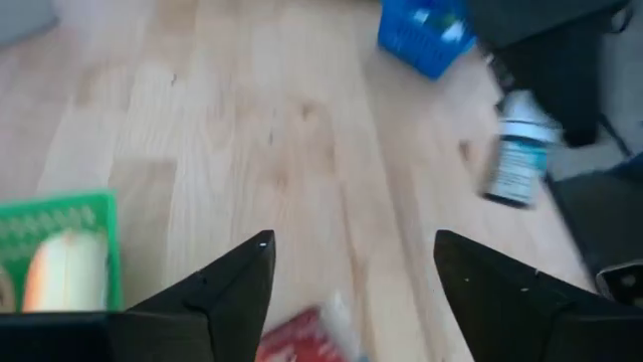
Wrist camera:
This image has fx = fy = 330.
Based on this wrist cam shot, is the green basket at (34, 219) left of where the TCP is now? yes
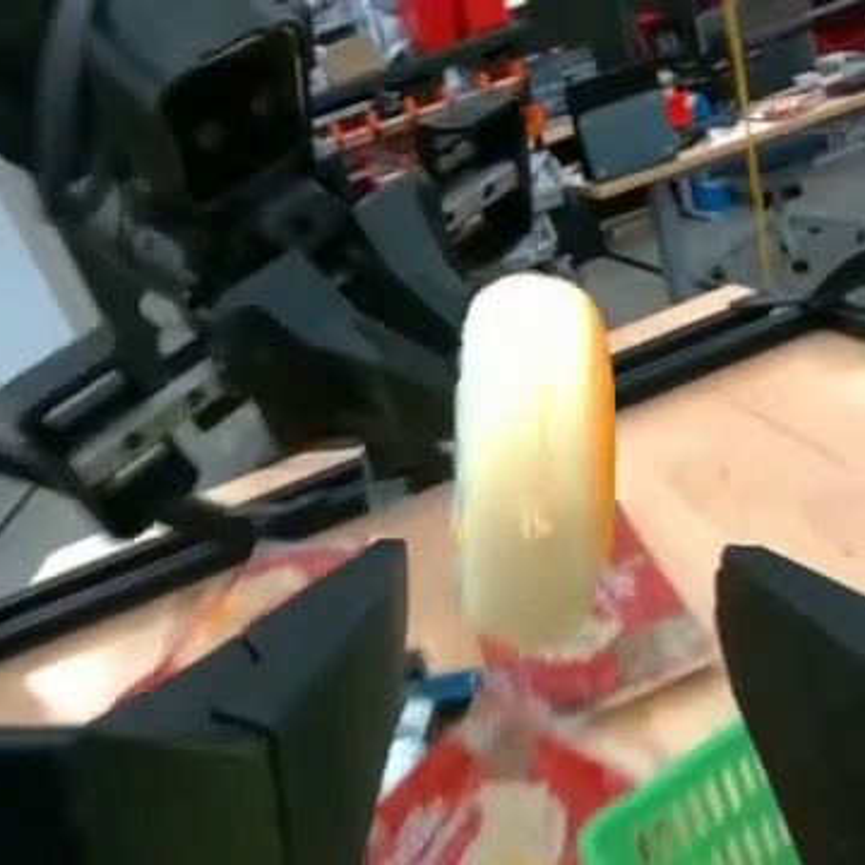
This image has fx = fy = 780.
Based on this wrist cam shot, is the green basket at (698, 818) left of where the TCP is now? no
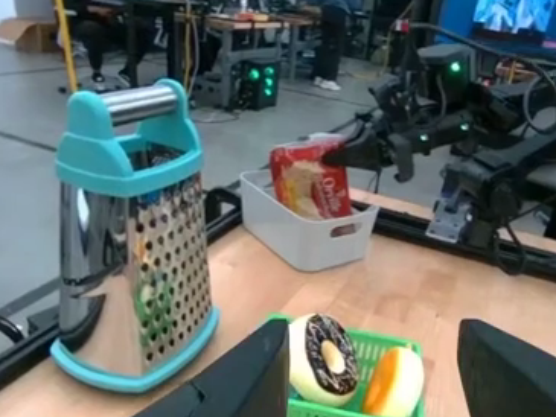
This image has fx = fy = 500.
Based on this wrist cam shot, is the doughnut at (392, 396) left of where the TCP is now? no
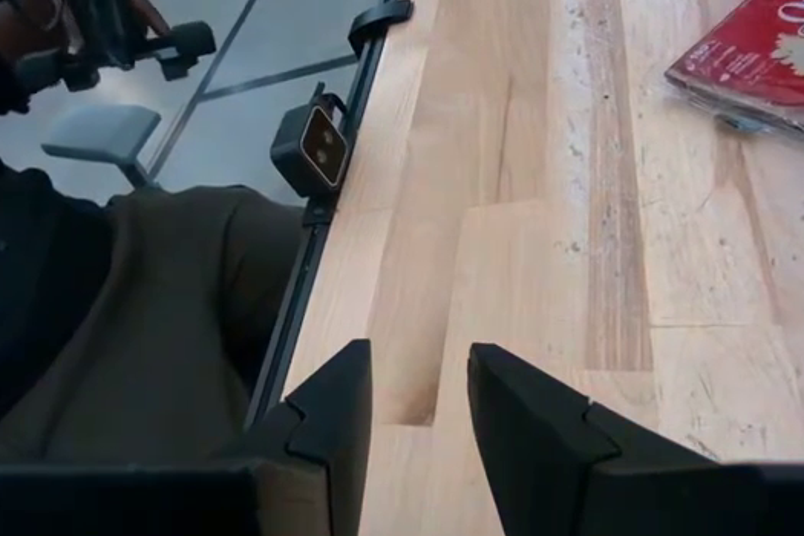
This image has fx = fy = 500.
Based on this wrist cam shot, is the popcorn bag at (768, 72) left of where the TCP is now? no
